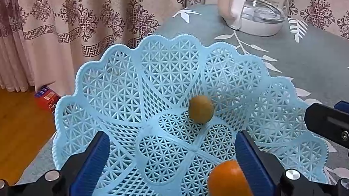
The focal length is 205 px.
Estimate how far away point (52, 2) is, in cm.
78.1
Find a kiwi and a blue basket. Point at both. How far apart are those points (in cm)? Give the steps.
Kiwi: pixel (200, 108), depth ≈ 19.5 cm
Blue basket: pixel (140, 76), depth ≈ 20.7 cm
Difference across the image ≈ 6.7 cm
Depth difference = 20.7 − 19.5 = 1.2 cm
Straight-line distance = √(difference across the image² + depth difference²) = √(6.7² + 1.2²) = 6.8 cm
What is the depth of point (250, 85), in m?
0.215
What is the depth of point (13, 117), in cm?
104.4
